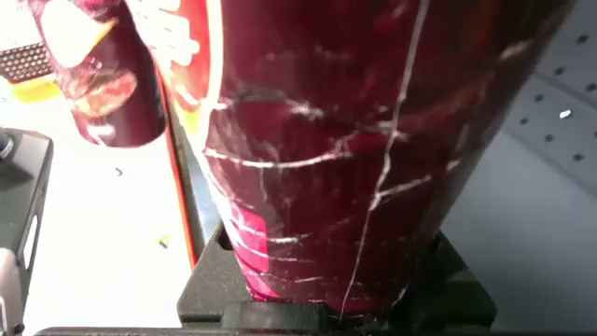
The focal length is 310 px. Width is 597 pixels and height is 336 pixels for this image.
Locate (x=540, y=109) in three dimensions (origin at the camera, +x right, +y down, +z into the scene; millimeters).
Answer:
(197, -46, 242)

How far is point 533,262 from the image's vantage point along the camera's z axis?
0.709ft

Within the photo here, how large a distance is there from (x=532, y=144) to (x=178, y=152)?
12.55 inches

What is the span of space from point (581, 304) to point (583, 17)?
188 mm

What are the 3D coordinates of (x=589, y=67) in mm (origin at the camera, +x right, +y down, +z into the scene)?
(200, -68, 205)

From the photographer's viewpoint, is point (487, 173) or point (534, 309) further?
point (487, 173)

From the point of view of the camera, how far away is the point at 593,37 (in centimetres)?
19.8

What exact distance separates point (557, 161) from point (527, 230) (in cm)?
6.4

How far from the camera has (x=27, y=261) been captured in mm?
349

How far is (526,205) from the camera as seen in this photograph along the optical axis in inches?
9.63

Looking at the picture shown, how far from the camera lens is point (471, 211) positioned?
245 millimetres

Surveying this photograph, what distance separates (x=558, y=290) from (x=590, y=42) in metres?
0.167

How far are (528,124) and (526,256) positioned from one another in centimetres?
11.1

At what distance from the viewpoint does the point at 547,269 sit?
0.213 m

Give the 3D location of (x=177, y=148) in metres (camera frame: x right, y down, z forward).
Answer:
(-0.116, -0.018, 0.300)

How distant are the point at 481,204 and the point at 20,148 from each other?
1.798 ft

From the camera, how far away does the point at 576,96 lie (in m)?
0.217

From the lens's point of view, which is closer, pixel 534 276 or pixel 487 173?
pixel 534 276

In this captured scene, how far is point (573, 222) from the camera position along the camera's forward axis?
0.768 feet

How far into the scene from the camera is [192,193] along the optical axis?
263mm
